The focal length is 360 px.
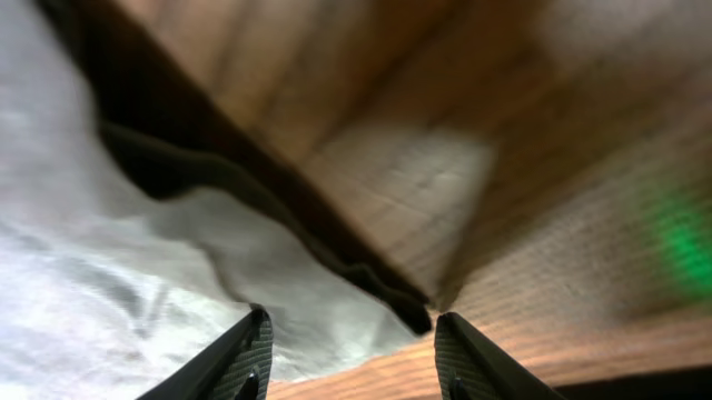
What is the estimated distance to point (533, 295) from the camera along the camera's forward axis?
0.088m

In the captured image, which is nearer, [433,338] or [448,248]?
[448,248]

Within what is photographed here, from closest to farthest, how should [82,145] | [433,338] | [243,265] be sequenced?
[82,145] → [243,265] → [433,338]

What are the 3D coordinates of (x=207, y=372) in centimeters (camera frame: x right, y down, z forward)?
(-2.5, 3.0, 6.1)

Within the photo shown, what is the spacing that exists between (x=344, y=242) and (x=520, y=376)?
0.042 metres

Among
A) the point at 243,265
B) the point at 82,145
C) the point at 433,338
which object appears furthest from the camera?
the point at 433,338

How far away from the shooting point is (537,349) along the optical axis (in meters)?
0.112

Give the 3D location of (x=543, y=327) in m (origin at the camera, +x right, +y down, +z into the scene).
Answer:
(0.053, 0.036, 0.100)

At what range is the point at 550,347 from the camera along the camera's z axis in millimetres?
109

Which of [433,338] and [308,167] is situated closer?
[308,167]

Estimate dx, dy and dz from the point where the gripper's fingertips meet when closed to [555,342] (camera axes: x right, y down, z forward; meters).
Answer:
(0.060, 0.008, 0.011)

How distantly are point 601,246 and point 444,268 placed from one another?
0.104 ft

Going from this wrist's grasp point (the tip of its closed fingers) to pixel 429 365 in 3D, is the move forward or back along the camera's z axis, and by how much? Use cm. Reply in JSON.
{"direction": "forward", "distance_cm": 3.5}

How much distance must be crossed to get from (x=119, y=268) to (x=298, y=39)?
7.6 centimetres

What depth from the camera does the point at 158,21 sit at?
0.160 feet

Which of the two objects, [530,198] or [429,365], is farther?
[429,365]

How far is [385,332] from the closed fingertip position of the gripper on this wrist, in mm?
11

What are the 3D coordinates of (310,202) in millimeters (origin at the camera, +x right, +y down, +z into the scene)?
(-8, 1, 73)

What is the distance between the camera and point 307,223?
0.257 ft

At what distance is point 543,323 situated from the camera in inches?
3.86

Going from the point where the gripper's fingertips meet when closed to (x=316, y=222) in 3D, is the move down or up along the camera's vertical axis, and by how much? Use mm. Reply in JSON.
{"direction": "up", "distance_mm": 30}

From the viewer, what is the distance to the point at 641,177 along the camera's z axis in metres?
0.058

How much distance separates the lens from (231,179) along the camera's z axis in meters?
0.067

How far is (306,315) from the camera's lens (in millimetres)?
98

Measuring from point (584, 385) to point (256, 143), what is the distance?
0.143 metres

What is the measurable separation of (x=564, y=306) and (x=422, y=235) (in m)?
0.046

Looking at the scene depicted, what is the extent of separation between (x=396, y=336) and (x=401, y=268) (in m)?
0.026
